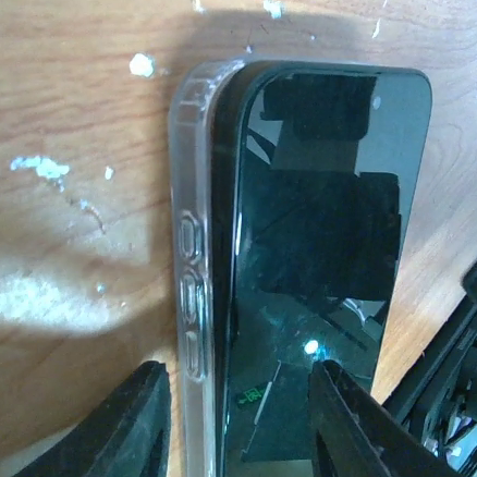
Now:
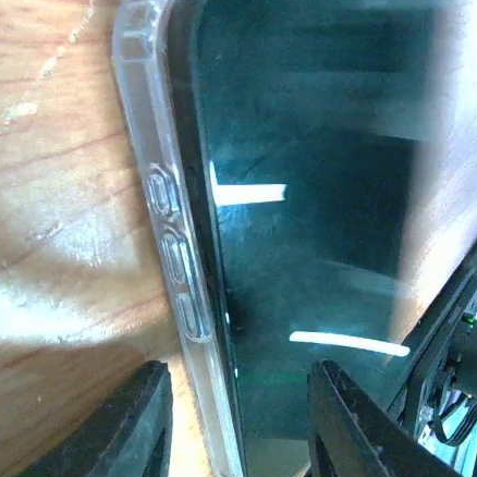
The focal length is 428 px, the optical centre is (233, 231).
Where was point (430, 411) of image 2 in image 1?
[435, 443]
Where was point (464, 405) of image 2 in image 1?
[473, 432]
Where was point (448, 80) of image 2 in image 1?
[451, 109]
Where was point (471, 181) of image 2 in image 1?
out of view
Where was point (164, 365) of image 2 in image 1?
on the gripper
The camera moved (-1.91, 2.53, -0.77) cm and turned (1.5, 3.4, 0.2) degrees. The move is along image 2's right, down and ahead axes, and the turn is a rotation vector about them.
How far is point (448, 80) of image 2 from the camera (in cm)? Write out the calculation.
Match in image 1: (451, 109)
Lens distortion: small
Without the rotation = (451, 109) rotated by (-1.5, -3.4, -0.2) degrees = (418, 124)
Parallax in y = 124 - 80 = 44 px
Pixels from centre = 124 - 231 = -107 px
Depth = (focal length * move down - pixels from centre * move ahead) / parallax = (428 * 2.53 - (-107) * (-0.77)) / 44 = (1082.84 - 82.39) / 44 = 1000.45 / 44 = 22.7 cm
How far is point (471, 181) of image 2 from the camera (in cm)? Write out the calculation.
Match in image 1: out of view, so can't triangulate
Depth by eye ~ 33.9 cm
